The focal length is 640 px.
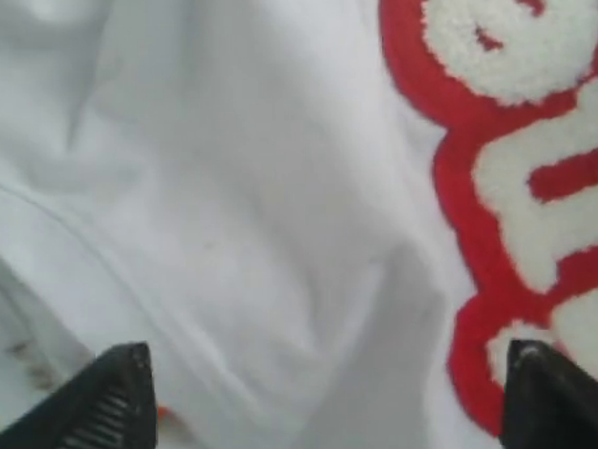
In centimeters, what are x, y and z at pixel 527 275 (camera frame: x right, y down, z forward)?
(6.5, 1.5, 18.2)

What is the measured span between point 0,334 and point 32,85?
0.077 metres

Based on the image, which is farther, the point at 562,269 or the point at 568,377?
the point at 562,269

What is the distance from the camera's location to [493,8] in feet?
0.596

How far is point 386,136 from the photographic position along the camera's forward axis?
182mm

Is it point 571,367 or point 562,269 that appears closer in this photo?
point 571,367

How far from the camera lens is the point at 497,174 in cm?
18.3

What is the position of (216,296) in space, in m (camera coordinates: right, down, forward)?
(-0.021, 0.018, 0.166)

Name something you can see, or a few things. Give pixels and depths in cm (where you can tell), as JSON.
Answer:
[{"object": "orange tag", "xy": [164, 414]}, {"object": "lettering", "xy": [562, 233], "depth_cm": 18.1}]

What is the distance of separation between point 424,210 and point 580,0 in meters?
0.073

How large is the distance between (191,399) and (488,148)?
10.8 cm

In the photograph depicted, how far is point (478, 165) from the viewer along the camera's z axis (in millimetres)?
183

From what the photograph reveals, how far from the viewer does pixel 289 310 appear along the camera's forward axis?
0.168 metres

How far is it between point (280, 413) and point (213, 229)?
0.172ft

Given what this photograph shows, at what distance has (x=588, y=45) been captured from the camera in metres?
0.179

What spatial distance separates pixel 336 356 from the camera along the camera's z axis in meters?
0.168

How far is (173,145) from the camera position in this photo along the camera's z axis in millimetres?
187

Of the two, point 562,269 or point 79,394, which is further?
point 562,269
